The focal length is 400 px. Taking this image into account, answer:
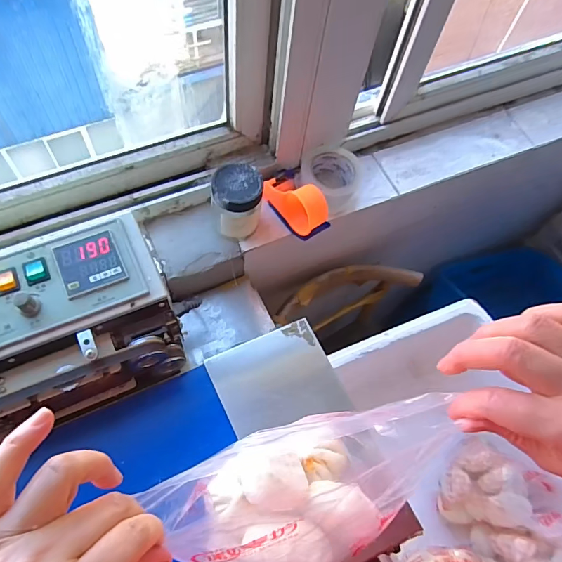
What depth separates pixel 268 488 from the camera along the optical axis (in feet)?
1.066

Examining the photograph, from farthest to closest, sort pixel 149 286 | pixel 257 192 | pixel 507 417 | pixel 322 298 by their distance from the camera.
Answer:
1. pixel 322 298
2. pixel 257 192
3. pixel 149 286
4. pixel 507 417

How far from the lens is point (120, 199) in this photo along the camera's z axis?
2.340 ft

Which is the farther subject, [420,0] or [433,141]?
[433,141]

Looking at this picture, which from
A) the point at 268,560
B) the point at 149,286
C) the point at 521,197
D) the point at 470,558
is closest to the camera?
the point at 268,560

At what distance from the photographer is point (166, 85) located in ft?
2.182

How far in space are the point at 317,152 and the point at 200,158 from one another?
0.721 feet

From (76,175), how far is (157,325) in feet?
1.167

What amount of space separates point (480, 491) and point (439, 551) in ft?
0.519

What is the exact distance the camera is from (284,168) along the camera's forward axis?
0.799 m

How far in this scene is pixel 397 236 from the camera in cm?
153.4

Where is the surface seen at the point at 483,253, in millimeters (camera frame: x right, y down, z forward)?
(712, -80, 1556)

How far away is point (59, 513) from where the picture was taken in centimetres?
17.3

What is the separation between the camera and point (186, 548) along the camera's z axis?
33.8 centimetres

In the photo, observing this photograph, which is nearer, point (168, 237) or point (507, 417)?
point (507, 417)

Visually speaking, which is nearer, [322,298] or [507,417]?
[507,417]

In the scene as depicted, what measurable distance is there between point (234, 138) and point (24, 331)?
515mm

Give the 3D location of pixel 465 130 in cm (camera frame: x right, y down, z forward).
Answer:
(38.4, -30.7, 96.6)

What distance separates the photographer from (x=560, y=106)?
1020 millimetres

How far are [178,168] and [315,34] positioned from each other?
298 millimetres

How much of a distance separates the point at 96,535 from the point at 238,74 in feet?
2.225

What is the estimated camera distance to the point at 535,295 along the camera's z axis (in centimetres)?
133.9

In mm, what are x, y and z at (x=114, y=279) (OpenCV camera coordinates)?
(-194, 1, 457)
